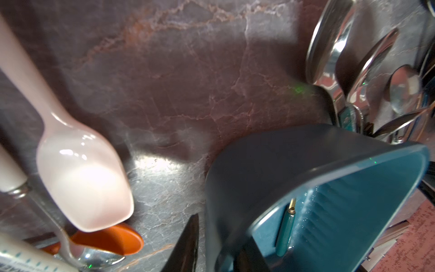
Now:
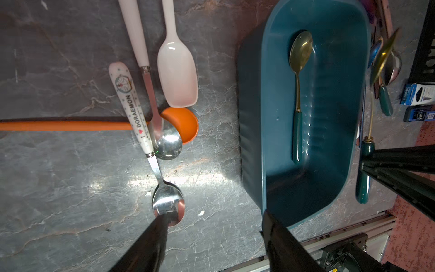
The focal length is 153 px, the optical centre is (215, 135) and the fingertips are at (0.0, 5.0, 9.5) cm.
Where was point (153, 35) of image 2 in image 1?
[21, 119]
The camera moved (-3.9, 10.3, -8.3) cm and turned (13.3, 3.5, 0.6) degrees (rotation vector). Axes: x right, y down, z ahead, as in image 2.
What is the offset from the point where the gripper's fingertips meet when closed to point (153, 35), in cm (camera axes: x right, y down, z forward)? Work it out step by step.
Match in image 1: (21, 119)
Lens distortion: small
Without the rotation = (21, 119) rotated by (-13.3, -3.5, -0.6) degrees = (-6, 157)
Parallax in x = -6 - 153 = -159 px
Pixels from centre = -6 - 215 = -221 px
Depth = (focal length · move right - pixels from centre · move ahead) / parallax = (153 · (-3.9) - (-221) · (-8.3)) / (-159) = (-596.7 - 1834.3) / (-159) = -2431 / (-159) = 15.3 cm
Right of the camera ≈ -6.2 cm
Down from the camera ≈ -9.3 cm
From the fingertips = (right, down, depth) - fingertips = (-6.2, -9.3, 15.3) - (0.0, 5.0, 9.5) = (-6.2, -14.3, 5.8) cm
Between the fingers? no
